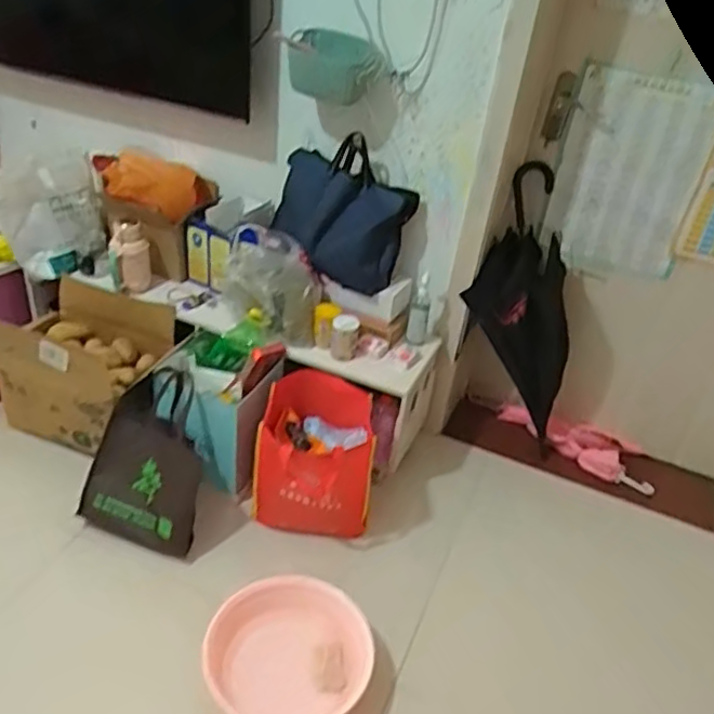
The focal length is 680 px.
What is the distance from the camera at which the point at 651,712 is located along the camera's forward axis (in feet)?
6.619

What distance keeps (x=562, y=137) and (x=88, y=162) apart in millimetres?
1280

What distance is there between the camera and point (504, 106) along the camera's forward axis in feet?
5.151

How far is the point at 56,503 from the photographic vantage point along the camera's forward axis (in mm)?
1771

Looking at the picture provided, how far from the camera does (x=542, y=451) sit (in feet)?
6.725

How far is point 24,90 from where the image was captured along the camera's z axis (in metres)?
2.090

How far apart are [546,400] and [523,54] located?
0.972m

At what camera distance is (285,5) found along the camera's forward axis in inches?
60.40

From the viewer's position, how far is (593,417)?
2.207m

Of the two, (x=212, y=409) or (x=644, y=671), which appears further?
(x=644, y=671)

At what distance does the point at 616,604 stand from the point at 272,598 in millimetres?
1189

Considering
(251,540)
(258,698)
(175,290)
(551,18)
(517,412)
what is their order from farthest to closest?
1. (517,412)
2. (175,290)
3. (251,540)
4. (551,18)
5. (258,698)

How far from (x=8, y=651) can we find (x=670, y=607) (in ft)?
6.064

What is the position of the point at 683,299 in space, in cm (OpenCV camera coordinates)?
(90.7, -16.1, 190.1)

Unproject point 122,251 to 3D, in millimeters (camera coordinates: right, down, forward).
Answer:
(-622, -280, 1815)

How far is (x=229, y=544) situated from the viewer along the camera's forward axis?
165.6 cm

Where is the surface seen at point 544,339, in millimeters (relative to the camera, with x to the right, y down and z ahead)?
(540, -51, 1968)

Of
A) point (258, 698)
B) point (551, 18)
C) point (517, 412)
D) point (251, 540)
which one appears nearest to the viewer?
point (258, 698)

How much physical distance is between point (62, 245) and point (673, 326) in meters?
1.736

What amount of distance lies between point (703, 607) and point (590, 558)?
1.082ft

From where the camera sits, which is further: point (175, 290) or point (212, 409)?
point (175, 290)

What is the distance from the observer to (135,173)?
1.738 metres

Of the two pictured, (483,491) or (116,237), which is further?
(483,491)
